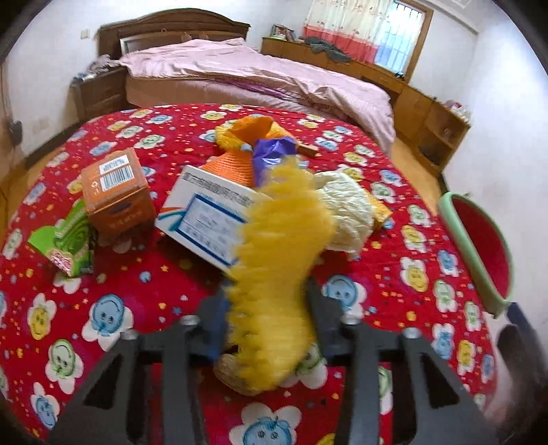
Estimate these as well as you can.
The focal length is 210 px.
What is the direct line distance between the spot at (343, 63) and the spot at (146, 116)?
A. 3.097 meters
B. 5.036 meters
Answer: A
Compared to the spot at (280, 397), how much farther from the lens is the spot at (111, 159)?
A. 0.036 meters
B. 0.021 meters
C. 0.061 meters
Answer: B
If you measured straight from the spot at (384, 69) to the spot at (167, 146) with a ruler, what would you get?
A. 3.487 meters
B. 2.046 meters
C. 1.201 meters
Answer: A
